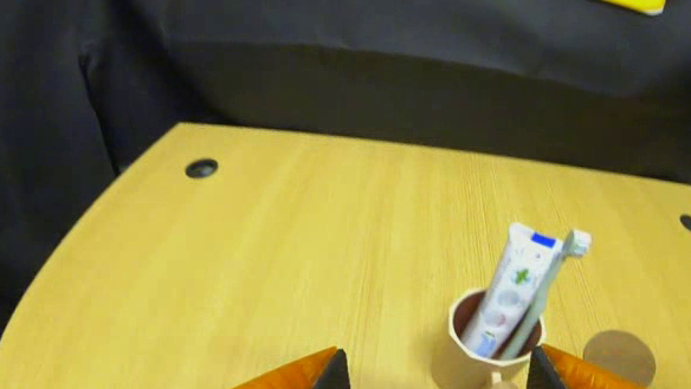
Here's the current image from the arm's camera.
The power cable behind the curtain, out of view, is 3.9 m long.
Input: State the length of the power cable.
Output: 3.9 m
Input: is the surface at (607, 44) more distant from the lens than the surface at (289, 343)
Output: yes
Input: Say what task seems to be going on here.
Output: The gripper seems to be handling toothbrushing items, either putting them in a cup or moving them.
Input: Is distance camera to the counter at (309, 241) smaller than 1000 mm?
Output: yes
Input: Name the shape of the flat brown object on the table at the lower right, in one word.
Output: Round
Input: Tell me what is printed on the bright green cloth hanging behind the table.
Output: The cloth behind the table is black, not bright green, and no print can be seen on it.
Input: The cup at (469, 363) vs the surface at (617, 334), which is nearer the lens?
Output: Of the cup at (469, 363) and the surface at (617, 334), nearest the camera position is the cup at (469, 363).
